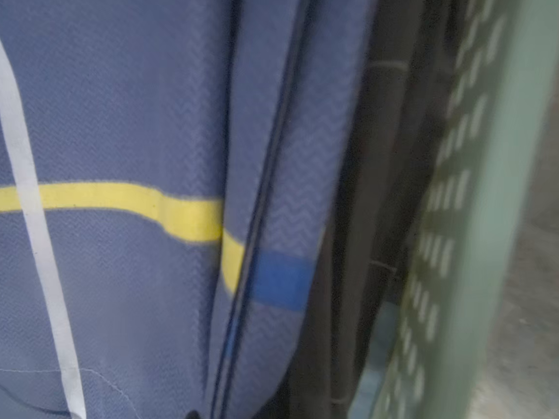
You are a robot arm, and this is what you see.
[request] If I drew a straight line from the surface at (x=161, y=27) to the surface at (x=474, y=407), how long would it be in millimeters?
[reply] 173
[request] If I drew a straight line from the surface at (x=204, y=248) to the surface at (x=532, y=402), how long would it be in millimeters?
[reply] 141
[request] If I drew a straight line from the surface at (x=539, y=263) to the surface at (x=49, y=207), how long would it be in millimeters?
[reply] 184
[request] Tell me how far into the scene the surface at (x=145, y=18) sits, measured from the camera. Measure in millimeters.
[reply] 77
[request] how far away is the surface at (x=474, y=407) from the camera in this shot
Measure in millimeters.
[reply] 149
